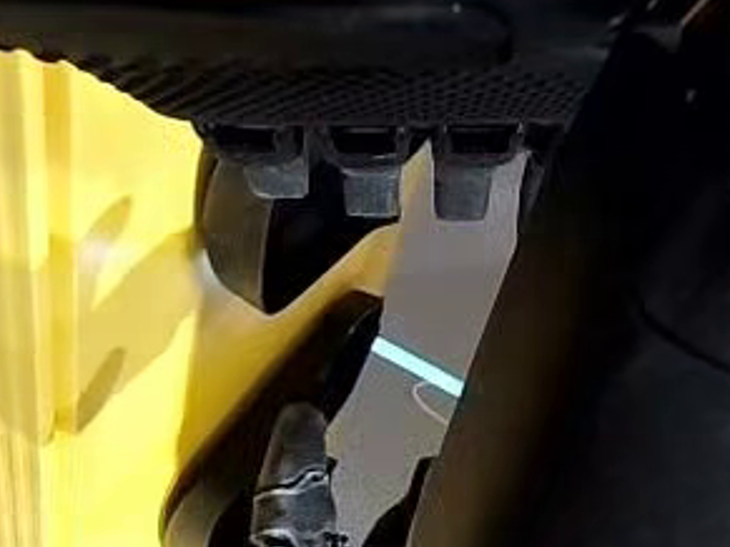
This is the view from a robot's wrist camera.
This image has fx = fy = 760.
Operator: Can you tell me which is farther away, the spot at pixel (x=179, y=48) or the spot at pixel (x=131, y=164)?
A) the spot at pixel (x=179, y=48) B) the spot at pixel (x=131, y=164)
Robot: B
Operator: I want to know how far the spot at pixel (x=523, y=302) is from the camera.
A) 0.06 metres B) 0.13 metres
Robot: A
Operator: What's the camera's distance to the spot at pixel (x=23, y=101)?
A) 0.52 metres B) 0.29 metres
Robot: B
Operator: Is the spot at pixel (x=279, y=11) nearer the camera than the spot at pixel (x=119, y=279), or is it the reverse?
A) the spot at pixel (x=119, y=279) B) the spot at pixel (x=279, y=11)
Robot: B
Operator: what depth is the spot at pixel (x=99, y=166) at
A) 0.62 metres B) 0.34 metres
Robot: B
